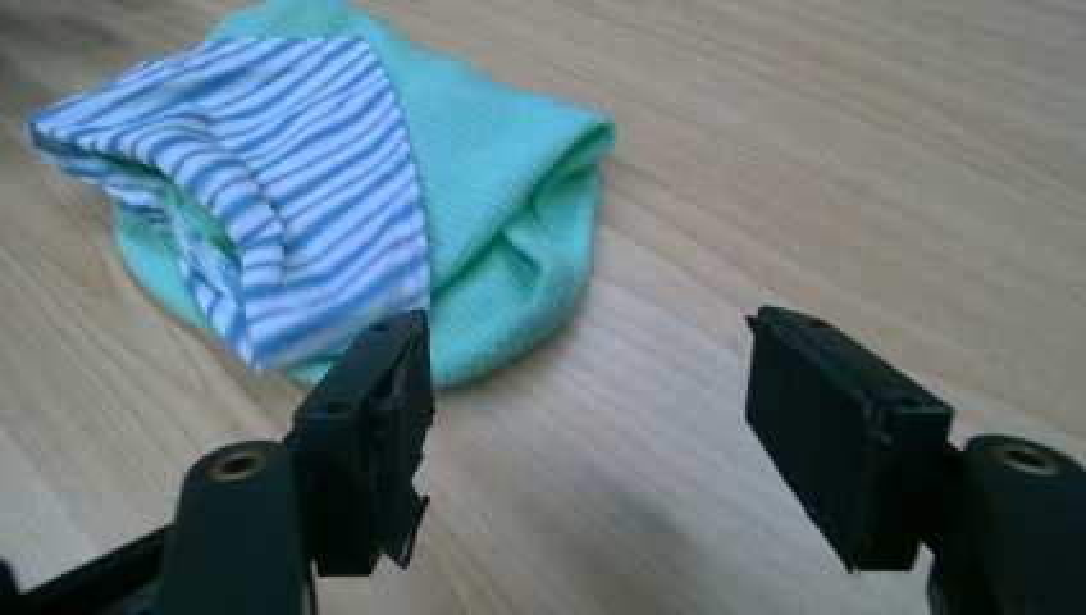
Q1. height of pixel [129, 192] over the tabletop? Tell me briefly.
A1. Relative to the tabletop, the height of pixel [129, 192] is 2.0cm.

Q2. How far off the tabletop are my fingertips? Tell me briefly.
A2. The fingertips are 3.9cm off the tabletop.

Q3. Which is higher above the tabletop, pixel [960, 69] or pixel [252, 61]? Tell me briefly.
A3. The one that's higher is pixel [252, 61].

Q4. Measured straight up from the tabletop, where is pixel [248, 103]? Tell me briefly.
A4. Measured up from the tabletop, pixel [248, 103] is at 1.9cm.

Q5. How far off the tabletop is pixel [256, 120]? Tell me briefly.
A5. Relative to the tabletop, the height of pixel [256, 120] is 1.8cm.

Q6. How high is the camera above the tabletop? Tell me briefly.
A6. The lens's height over the tabletop is 13.8cm.

